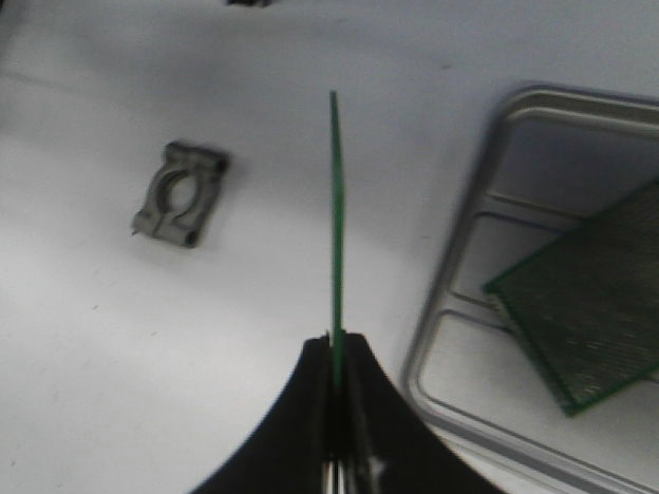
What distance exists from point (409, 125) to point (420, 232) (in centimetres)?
5.3

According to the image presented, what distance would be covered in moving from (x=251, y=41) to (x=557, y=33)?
160 millimetres

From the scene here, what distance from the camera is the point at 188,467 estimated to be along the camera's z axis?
26.9 centimetres

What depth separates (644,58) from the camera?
21.3 centimetres

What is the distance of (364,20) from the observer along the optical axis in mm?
268

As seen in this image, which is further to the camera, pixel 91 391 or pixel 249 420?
pixel 91 391

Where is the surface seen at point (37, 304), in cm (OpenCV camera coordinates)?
(-18.4, 3.6, 33.0)

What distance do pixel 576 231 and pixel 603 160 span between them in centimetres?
3.1

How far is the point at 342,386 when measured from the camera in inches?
3.77

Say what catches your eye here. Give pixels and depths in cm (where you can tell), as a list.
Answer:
- tray [468,300]: 22.5 cm
- green circuit board [336,205]

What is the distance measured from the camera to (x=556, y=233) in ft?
0.705

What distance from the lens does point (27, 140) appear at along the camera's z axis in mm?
359

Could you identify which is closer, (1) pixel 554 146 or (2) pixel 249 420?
(1) pixel 554 146

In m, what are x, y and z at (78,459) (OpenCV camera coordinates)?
(-0.141, 0.120, 0.297)

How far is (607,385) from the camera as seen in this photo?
0.199m

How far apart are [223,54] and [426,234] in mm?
163

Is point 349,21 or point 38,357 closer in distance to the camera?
point 349,21

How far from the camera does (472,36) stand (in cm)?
24.4
